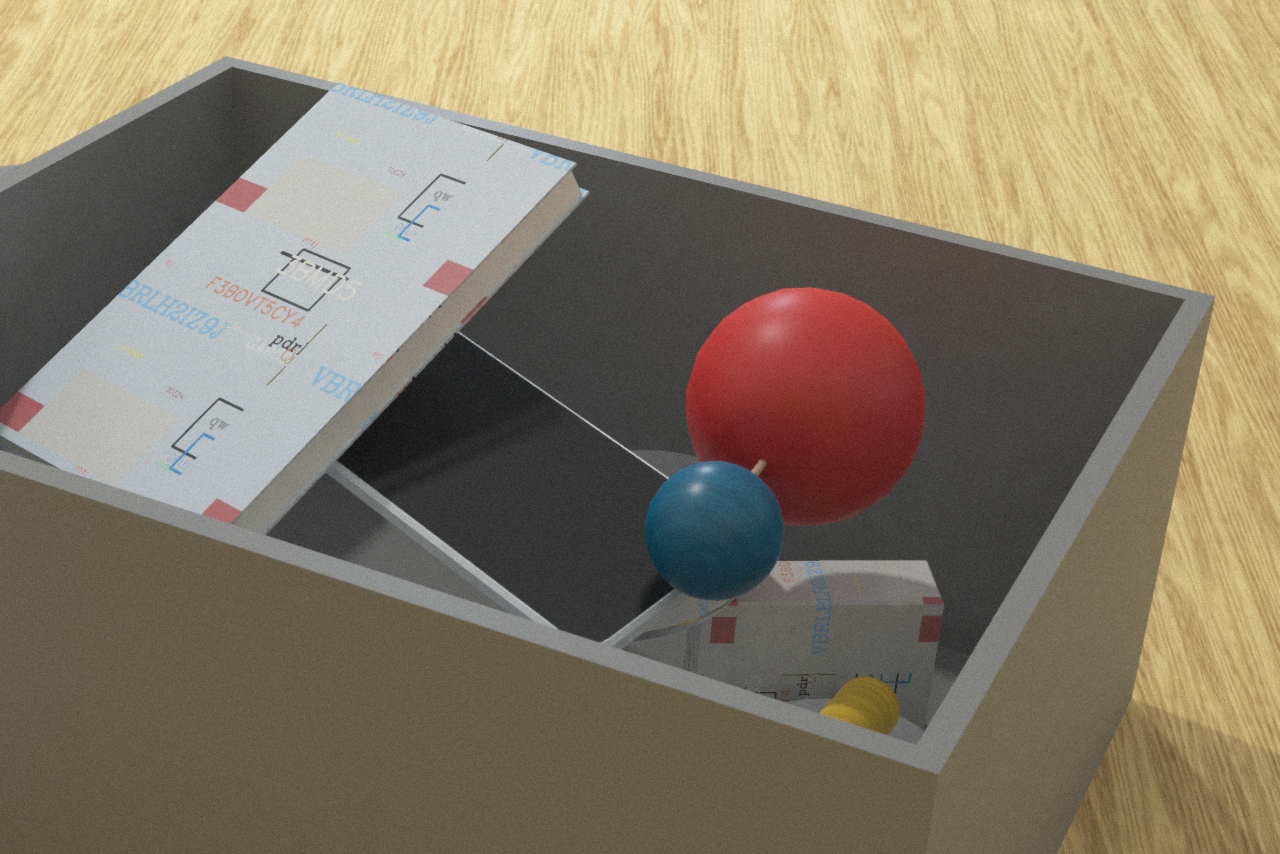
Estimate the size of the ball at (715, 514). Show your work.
Real size ≈ 4.2 cm
Opposite edges: (715, 461), (715, 600)
Size in pixels = 600 - 461 = 139 px
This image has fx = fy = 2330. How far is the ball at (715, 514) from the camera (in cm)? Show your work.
Depth = focal length · real size / size in pixels = 2330 · 4.2 / 139 = 70.4 cm
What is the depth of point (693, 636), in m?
0.814
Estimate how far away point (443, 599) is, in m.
0.609
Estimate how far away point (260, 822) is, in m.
0.668
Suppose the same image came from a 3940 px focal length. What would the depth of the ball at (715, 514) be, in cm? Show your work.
Depth = focal length · real size / size in pixels = 3940 · 4.2 / 139 = 119.1 cm
